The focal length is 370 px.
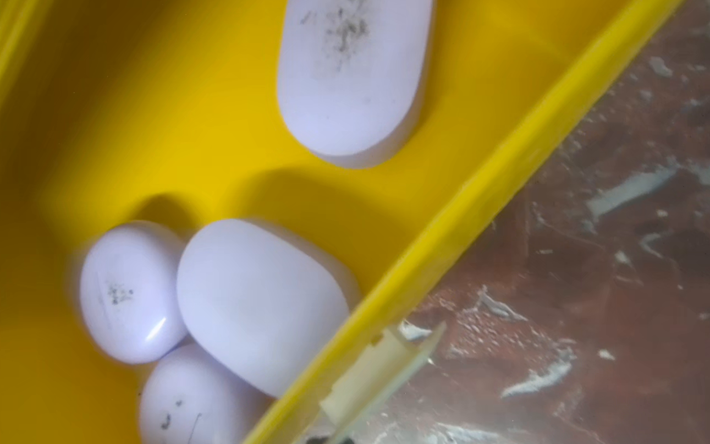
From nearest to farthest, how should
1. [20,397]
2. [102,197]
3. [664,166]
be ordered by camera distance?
[20,397], [102,197], [664,166]

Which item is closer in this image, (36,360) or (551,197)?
(36,360)

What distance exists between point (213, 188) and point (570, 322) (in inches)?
6.44

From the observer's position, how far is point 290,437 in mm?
90

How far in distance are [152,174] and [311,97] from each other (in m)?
0.075

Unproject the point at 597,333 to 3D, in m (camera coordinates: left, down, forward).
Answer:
(-0.106, 0.046, 0.171)

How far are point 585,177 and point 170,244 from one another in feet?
0.582

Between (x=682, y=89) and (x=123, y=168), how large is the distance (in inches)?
9.12

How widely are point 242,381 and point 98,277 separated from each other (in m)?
0.062

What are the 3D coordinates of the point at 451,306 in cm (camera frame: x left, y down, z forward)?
(-4.7, 4.0, 18.9)

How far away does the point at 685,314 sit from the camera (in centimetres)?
16.2

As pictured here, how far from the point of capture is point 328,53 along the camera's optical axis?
0.108 meters

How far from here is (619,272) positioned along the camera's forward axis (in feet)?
0.558

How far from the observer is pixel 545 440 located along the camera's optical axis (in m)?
0.173

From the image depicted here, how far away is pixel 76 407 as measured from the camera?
0.119 m

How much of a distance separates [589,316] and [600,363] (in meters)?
0.019

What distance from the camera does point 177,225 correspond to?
0.138 meters

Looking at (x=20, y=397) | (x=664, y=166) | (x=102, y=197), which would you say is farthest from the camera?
(x=664, y=166)

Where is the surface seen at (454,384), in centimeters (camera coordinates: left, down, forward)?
(-4.9, 7.6, 18.6)

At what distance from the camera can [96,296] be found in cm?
12.3

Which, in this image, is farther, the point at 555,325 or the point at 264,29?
the point at 555,325

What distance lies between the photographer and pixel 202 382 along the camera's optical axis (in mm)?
114
